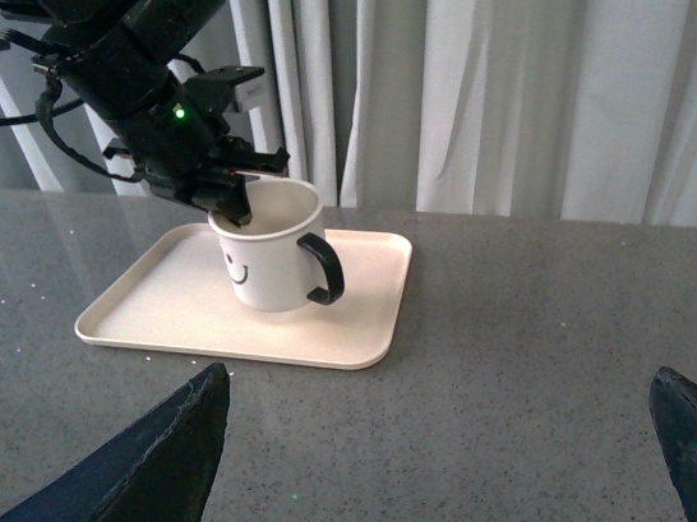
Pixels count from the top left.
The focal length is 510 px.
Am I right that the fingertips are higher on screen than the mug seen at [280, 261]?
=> nope
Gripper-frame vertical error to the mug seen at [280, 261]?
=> 5.3 inches down
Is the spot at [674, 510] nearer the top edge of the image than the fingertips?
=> nope
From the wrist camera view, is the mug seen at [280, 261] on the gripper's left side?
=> yep
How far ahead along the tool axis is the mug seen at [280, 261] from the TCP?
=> 11.2 inches
